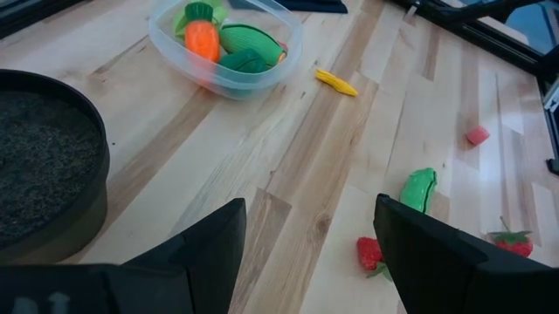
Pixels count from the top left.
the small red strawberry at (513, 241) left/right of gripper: right
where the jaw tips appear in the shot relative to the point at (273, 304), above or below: above
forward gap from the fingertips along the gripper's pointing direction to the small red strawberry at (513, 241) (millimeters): 171
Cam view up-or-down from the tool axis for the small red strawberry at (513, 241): down
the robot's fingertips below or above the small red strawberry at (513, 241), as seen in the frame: above
